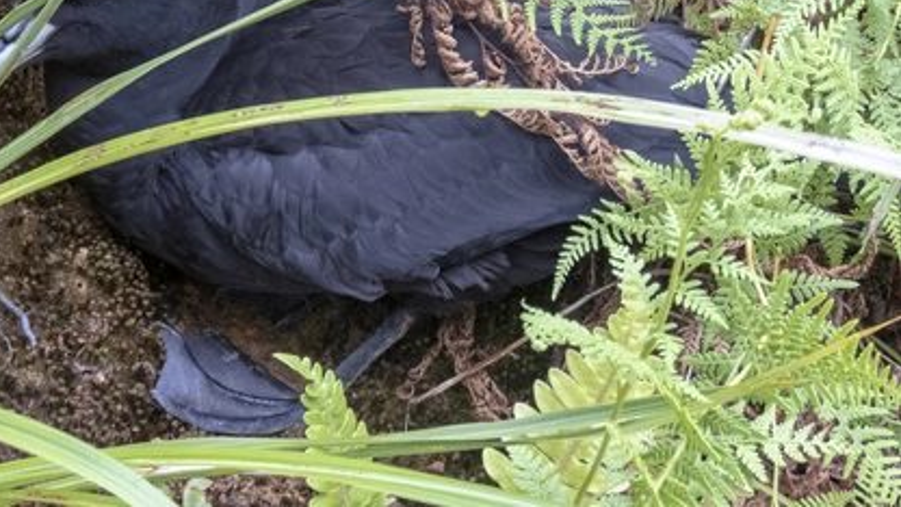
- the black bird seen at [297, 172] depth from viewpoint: 628 millimetres.
